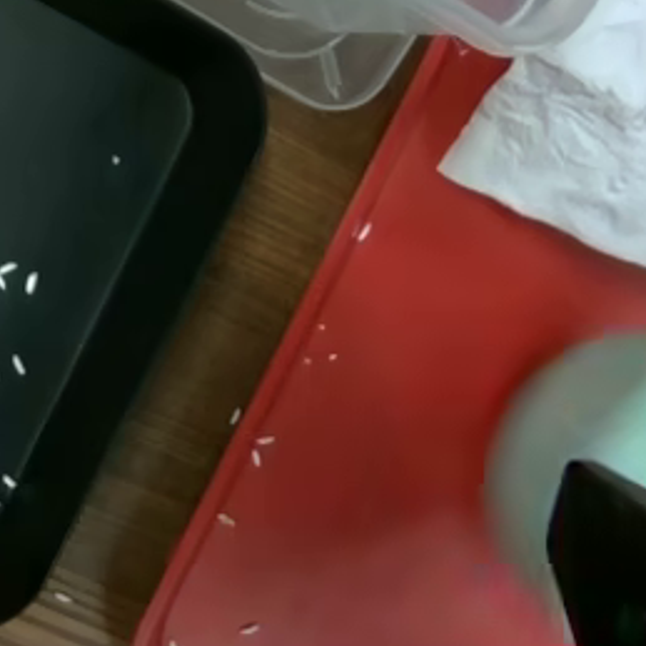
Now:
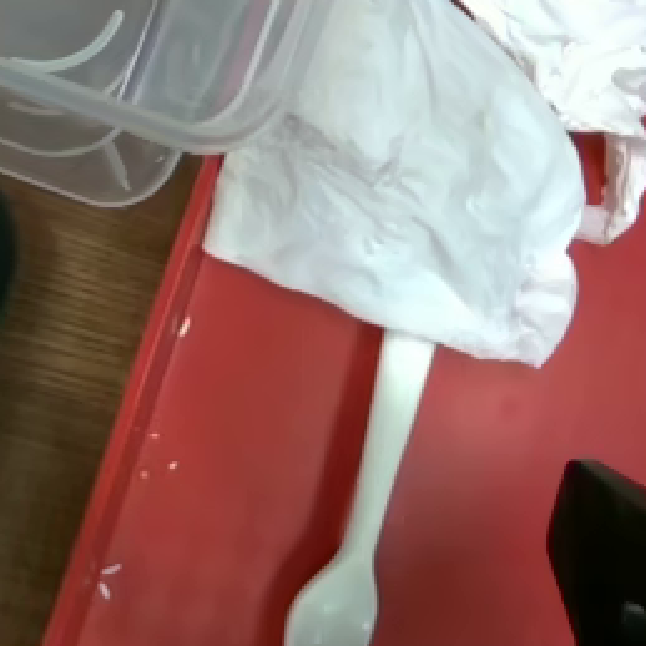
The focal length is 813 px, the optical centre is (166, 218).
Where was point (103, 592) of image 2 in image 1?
[255, 459]
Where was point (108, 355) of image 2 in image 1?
[292, 248]
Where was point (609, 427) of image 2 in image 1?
out of view
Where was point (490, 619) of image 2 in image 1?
hidden
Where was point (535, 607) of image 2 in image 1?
out of view
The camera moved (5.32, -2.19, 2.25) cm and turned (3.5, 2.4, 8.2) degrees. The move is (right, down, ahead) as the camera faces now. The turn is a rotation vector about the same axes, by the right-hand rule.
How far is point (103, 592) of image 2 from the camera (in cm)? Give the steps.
Match in image 1: (255, 459)
Lens distortion: small
Corrected for the turn = (255, 459) rotated by (-3.5, -2.4, -8.2) degrees = (260, 500)
Parallax in x = 260 - 103 = 157 px
Pixels from centre = 260 - 166 = 94 px
Depth = (focal length * move right - pixels from centre * move ahead) / parallax = (813 * 5.32 - 94 * 2.25) / 157 = (4325.16 - 211.5) / 157 = 4113.66 / 157 = 26.2 cm
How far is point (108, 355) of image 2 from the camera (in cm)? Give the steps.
Match in image 1: (292, 248)
Lens distortion: small
Corrected for the turn = (292, 248) rotated by (-3.5, -2.4, -8.2) degrees = (264, 282)
Parallax in x = 264 - 108 = 156 px
Pixels from centre = 264 - 166 = 98 px
Depth = (focal length * move right - pixels from centre * move ahead) / parallax = (813 * 5.32 - 98 * 2.25) / 156 = (4325.16 - 220.5) / 156 = 4104.66 / 156 = 26.3 cm
